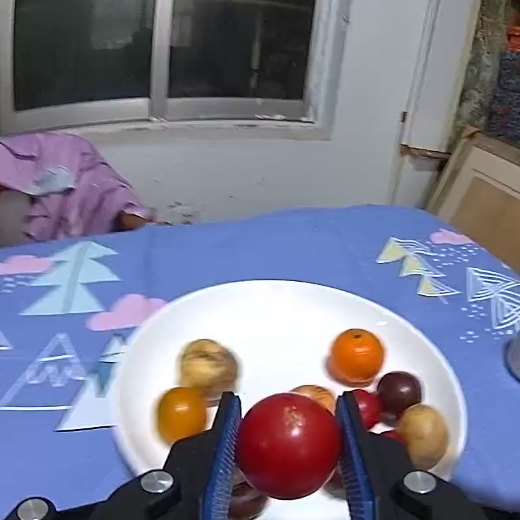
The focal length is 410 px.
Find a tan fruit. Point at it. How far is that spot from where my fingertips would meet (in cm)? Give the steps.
Where the fingertips would meet: pixel (285, 411), depth ≈ 13.1 cm
Tan fruit: pixel (209, 369), depth ≈ 28.4 cm
Ahead = object depth - fingertip depth = 28.4 - 13.1 = 15.3 cm
Right of the fingertips ≈ -5.4 cm
Down from the fingertips ≈ 1.1 cm
Distance = √(ahead² + right² + down²) = √(15.3² + (-5.4)² + 1.1²) = 16.3 cm
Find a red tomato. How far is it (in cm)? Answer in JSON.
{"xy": [286, 441], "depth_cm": 10.1}
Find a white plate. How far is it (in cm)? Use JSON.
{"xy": [279, 326], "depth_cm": 37.8}
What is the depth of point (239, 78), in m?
1.27
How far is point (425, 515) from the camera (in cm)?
7.0
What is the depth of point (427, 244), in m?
0.57
